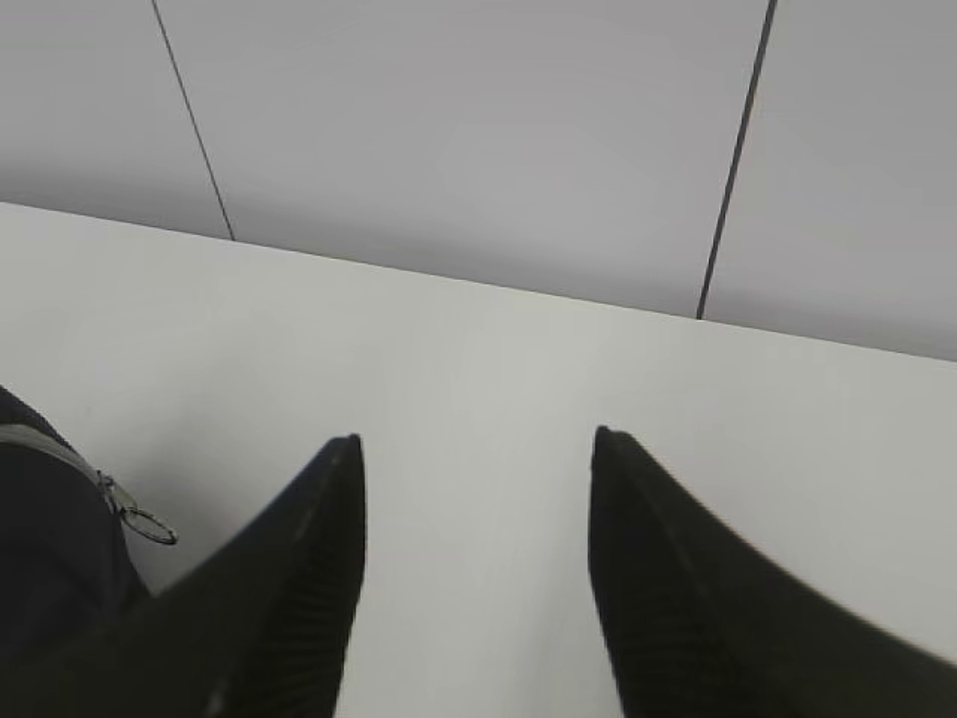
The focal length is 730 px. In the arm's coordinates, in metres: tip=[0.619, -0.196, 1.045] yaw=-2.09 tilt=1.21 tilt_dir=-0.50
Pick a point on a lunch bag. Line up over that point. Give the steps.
Lunch bag: at (45, 524)
Spot straight below the gripper: below the picture
Error right in the picture ≈ -0.150 m
Error up in the picture ≈ 0.067 m
Picture right, in the arm's axes = (cos(yaw), sin(yaw)) = (cos(-2.09), sin(-2.09)) = (-0.496, -0.868)
Picture up, in the arm's axes = (-sin(yaw), cos(yaw)) = (0.868, -0.496)
Move = error right · picture right + error up · picture up = -0.150 · (-0.496, -0.868) + 0.067 · (0.868, -0.496) = (0.133, 0.097) m
Goal = tip + move = (0.619, -0.196) + (0.133, 0.097) = (0.752, -0.099) m
Distance to move = √(0.133² + 0.097²) = 0.165 m
Lined up to begin with (within 0.02 m)? 0.165 ≥ 0.02, so no
